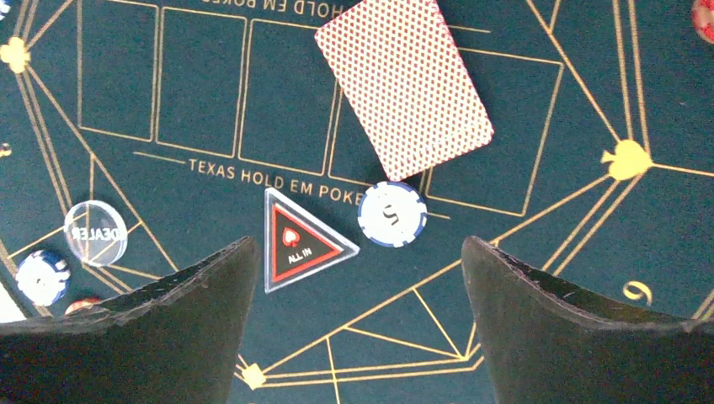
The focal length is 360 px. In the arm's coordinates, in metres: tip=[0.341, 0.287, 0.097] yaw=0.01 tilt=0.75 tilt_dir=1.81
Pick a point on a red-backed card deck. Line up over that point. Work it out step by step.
Red-backed card deck: at (387, 46)
Where the gripper would land: (384, 213)
Gap right in the image ≈ 0.003 m
Gap up in the image ≈ 0.094 m
Image right, in the arm's axes = (cos(yaw), sin(yaw)) = (cos(0.01), sin(0.01)) = (1.000, 0.010)
Image up, in the arm's axes = (-sin(yaw), cos(yaw)) = (-0.010, 1.000)
Move = gap right × image right + gap up × image up = 0.003 × (1.000, 0.010) + 0.094 × (-0.010, 1.000) = (0.002, 0.094) m
New position = tip + move = (0.341, 0.287) + (0.002, 0.094) = (0.343, 0.381) m
Distance to move = √(0.002² + 0.094²) = 0.094 m
Lined up before moving (within 0.02 m)? 0.094 ≥ 0.02, so no
